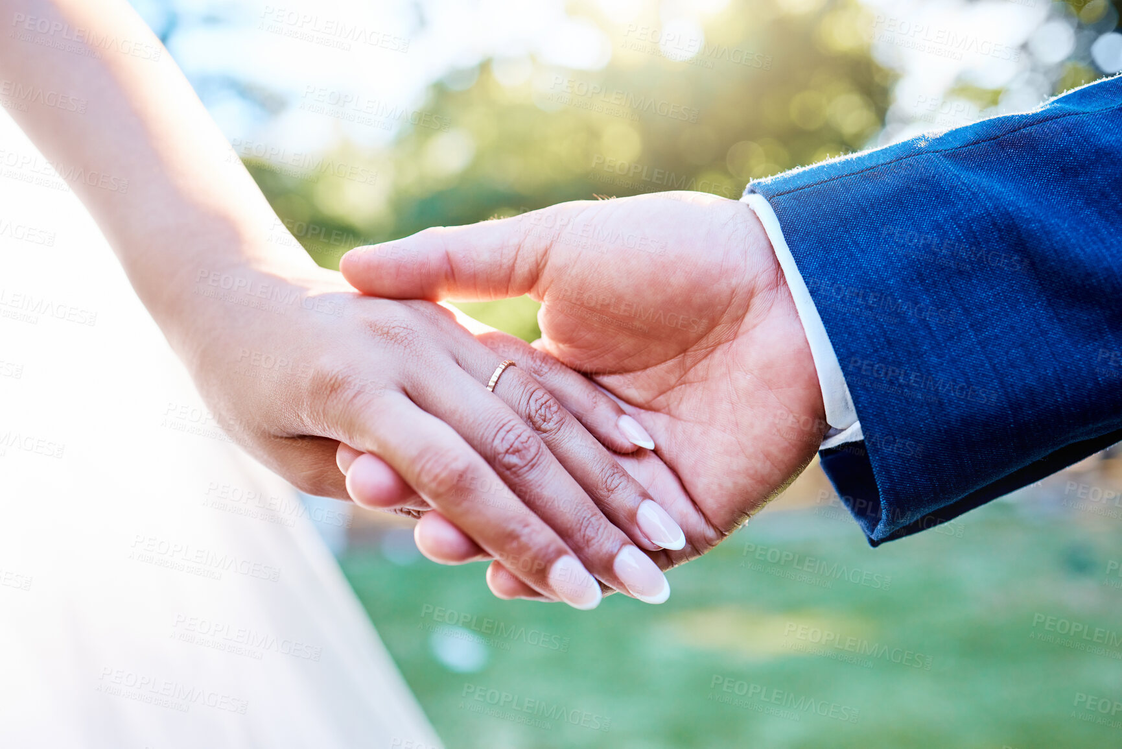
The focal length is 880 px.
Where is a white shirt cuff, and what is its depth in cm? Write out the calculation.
Position in the image: (815, 334)
Edges: (756, 193), (850, 440)
Size in pixels = √((850 - 756)² + (440 - 193)²) = 264 px
Real size ≈ 8.3 cm
Distance from the camera = focal length × real size / size in pixels = 880 × 8.3 / 264 = 27.7 cm
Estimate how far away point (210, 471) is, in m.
0.33
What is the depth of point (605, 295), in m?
0.31
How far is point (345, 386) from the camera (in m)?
0.27
